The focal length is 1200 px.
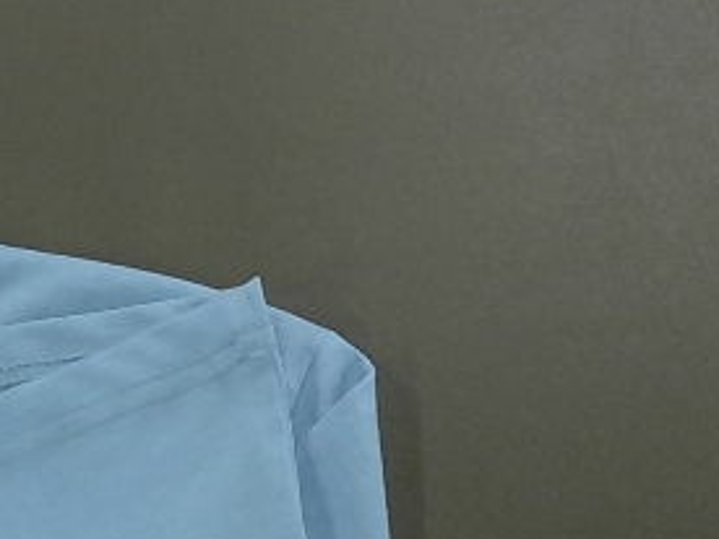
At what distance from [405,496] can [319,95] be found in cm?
12.7

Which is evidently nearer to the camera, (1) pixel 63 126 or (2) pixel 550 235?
(2) pixel 550 235

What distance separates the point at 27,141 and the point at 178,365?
3.65 inches

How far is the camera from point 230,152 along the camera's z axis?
37.4 centimetres

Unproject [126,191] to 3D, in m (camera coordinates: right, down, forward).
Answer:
(-0.073, -0.024, 0.374)

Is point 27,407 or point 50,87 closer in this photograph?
point 27,407

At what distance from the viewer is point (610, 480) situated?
32.8 centimetres

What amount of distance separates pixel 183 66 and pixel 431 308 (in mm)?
114

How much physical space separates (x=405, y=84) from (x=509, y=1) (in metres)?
0.042

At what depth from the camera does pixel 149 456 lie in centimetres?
34.5

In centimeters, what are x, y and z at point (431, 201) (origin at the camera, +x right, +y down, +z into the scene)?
(2.1, -2.0, 36.1)

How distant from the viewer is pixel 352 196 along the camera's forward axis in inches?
14.36

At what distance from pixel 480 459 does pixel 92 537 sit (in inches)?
4.44

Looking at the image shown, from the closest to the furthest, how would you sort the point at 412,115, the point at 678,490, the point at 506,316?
the point at 678,490
the point at 506,316
the point at 412,115

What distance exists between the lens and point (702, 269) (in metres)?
0.345

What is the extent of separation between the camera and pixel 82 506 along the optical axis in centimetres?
34.2

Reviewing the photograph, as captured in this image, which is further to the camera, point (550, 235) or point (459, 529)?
point (550, 235)

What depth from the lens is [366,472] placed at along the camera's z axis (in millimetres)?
330

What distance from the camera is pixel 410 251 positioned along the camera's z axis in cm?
35.7

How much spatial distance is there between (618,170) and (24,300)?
18.2 centimetres

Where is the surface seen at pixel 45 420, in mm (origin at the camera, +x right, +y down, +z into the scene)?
(-93, 45, 352)

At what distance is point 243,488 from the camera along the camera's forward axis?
0.336 m

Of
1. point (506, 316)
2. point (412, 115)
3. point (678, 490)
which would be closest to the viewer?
point (678, 490)
